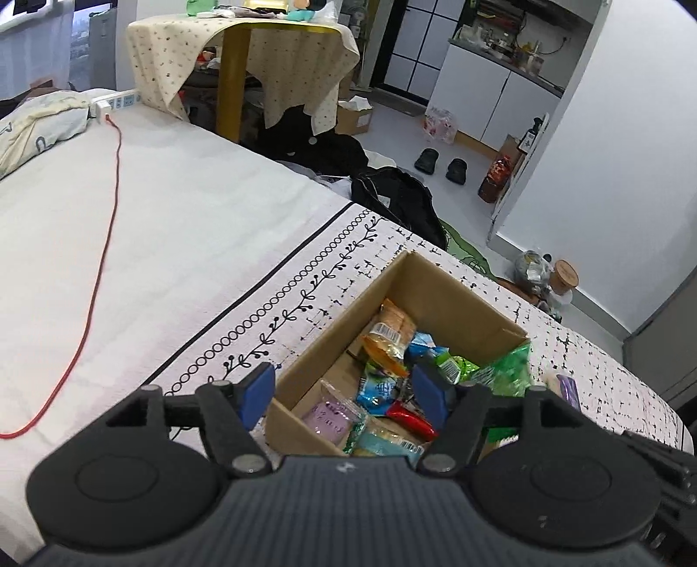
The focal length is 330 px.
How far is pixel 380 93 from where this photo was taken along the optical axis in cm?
263.6

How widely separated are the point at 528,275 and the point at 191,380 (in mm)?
1234

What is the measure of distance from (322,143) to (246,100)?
17.19 inches

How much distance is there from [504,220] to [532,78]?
1.387 m

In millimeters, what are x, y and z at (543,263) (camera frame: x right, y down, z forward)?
(818, -112, 1145)

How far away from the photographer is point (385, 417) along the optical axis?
0.291 m

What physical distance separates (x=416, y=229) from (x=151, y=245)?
876mm

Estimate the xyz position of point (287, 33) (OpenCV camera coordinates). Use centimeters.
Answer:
(-18.7, -84.8, 80.9)

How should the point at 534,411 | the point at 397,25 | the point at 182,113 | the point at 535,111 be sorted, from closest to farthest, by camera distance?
the point at 534,411 → the point at 182,113 → the point at 535,111 → the point at 397,25

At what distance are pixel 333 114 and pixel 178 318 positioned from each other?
862 millimetres

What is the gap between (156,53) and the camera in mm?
424

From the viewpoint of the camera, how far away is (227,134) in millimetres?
827

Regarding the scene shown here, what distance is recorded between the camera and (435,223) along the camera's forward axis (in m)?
1.135

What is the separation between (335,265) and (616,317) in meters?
1.533

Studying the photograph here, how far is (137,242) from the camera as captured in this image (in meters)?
0.362

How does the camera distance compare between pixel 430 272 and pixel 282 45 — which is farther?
pixel 282 45

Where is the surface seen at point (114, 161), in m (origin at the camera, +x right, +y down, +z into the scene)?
(-0.439, -0.247, 0.467)

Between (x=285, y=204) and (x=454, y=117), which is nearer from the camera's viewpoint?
(x=285, y=204)

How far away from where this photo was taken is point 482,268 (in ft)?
4.063

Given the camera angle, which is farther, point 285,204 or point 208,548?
point 285,204

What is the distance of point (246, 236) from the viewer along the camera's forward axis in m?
0.414

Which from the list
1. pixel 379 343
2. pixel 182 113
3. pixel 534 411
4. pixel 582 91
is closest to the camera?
pixel 534 411

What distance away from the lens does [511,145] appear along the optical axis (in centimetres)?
159.3
